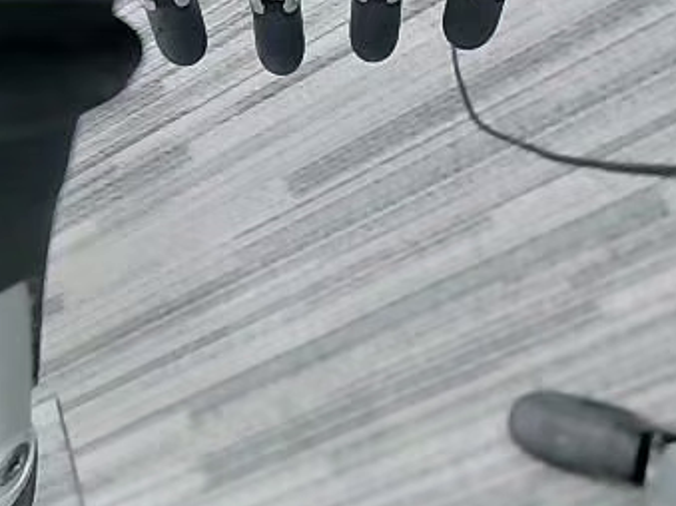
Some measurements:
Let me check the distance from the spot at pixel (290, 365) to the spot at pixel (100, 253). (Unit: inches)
about 10.6 in
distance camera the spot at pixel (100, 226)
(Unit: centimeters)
about 74.5 cm
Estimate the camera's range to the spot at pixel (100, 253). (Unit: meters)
about 0.740 m
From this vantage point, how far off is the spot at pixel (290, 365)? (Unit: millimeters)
about 674 mm
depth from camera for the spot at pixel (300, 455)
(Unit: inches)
about 26.1 in
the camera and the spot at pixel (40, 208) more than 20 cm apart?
no
